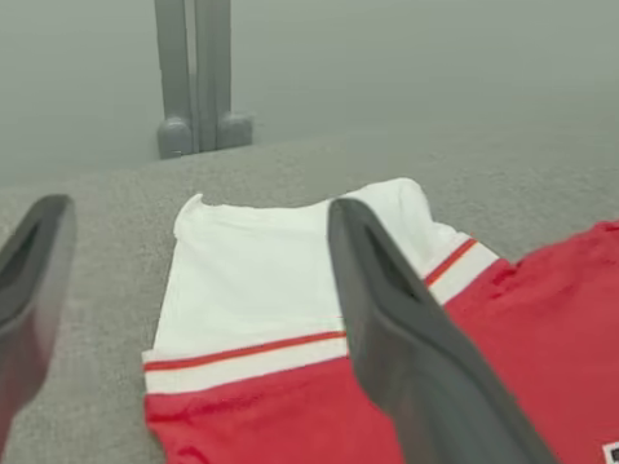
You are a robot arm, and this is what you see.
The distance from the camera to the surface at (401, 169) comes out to 15.5 inches.
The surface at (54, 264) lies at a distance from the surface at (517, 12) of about 32.6 inches.
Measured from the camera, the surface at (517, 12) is 32.1 inches away.
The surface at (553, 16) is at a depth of 33.1 inches.
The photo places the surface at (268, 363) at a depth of 9.9 inches.
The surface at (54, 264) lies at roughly 3.5 inches from the camera.
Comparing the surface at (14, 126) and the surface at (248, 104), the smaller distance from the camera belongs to the surface at (14, 126).
